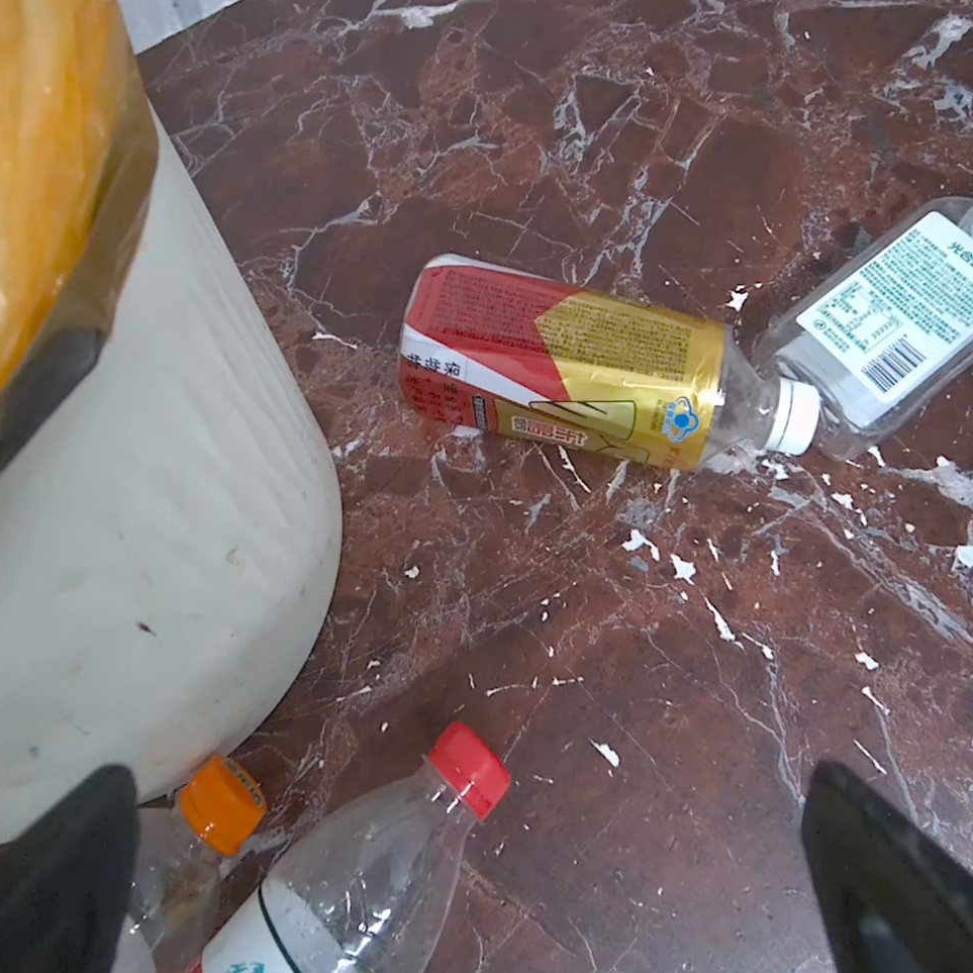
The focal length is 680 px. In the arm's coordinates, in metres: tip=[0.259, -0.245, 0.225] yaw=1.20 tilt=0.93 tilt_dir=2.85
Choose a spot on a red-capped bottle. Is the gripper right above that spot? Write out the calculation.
Red-capped bottle: at (374, 874)
Spot straight below the gripper: (511, 791)
Error right in the picture ≈ -0.049 m
Error up in the picture ≈ -0.024 m
Picture right, in the arm's axes = (cos(yaw), sin(yaw)) = (cos(1.20), sin(1.20)) = (0.362, 0.932)
Picture up, in the arm's axes = (-sin(yaw), cos(yaw)) = (-0.932, 0.362)
Move = error right * picture right + error up * picture up = -0.049 * (0.362, 0.932) + (-0.024) * (-0.932, 0.362) = (0.005, -0.054) m
New position = tip + move = (0.259, -0.245) + (0.005, -0.054) = (0.264, -0.299) m
Distance to move = sqrt(0.005^2 + (-0.054)^2) = 0.054 m
Lined up (within 0.02 m)? 0.054 >= 0.02, so no
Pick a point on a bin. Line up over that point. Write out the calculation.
Bin: at (131, 571)
Spot straight below the gripper: (511, 791)
Error right in the picture ≈ -0.083 m
Error up in the picture ≈ 0.046 m
Picture right, in the arm's axes = (cos(yaw), sin(yaw)) = (cos(1.20), sin(1.20)) = (0.362, 0.932)
Picture up, in the arm's axes = (-sin(yaw), cos(yaw)) = (-0.932, 0.362)
Move = error right * picture right + error up * picture up = -0.083 * (0.362, 0.932) + 0.046 * (-0.932, 0.362) = (-0.073, -0.061) m
New position = tip + move = (0.259, -0.245) + (-0.073, -0.061) = (0.186, -0.306) m
Distance to move = sqrt((-0.073)^2 + (-0.061)^2) = 0.095 m
Lined up already (within 0.02 m)? 0.095 >= 0.02, so no
